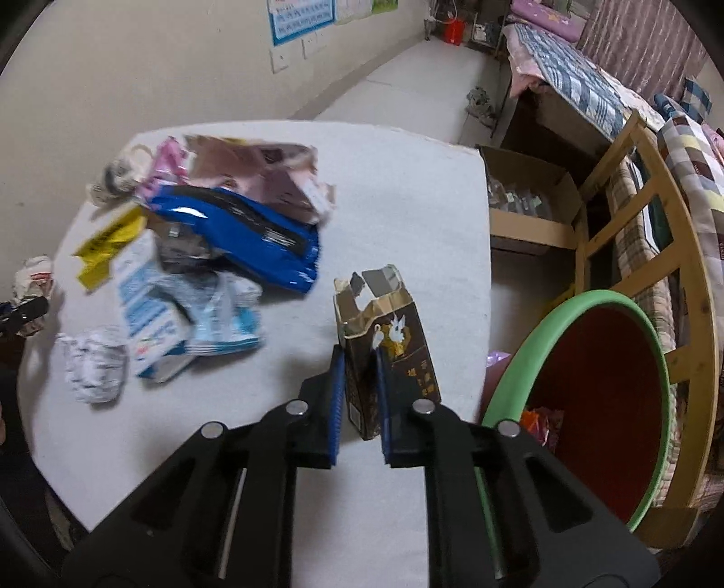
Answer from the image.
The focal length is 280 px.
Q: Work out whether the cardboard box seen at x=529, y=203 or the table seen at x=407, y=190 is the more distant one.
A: the cardboard box
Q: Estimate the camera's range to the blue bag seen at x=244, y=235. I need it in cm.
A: approximately 16cm
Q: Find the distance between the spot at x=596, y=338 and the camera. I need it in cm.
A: approximately 20cm
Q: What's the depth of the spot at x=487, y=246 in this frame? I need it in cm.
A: approximately 21cm
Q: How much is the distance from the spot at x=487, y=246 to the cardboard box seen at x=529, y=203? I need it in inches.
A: approximately 23in
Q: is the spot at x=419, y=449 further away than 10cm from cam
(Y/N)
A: N
